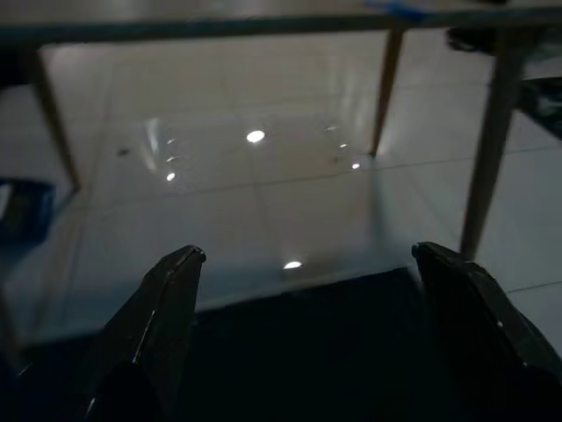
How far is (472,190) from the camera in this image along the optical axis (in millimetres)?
727

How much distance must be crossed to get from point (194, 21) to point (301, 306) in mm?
702

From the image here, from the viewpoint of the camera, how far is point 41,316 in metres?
0.856

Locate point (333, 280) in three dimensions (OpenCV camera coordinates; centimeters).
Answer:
(13.2, 17.8, 94.3)

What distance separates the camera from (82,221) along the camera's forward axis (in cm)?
106.0

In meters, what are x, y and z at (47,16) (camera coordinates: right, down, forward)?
(-0.204, -0.170, 0.311)

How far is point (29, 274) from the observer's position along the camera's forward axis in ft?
3.044

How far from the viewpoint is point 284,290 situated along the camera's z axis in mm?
919

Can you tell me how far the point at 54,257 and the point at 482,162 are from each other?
1061 millimetres

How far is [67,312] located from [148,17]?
0.789 metres

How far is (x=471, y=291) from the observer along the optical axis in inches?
3.16

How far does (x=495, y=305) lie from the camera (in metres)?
0.076

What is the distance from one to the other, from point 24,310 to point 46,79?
0.554 meters

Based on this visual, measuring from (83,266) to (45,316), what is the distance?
0.147 meters

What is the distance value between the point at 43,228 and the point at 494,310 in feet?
3.919

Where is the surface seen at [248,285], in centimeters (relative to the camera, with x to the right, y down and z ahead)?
(-8.8, 18.8, 92.7)

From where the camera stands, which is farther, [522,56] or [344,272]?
[344,272]

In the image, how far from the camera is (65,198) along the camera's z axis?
3.679 ft

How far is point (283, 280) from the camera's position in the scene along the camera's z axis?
940 millimetres
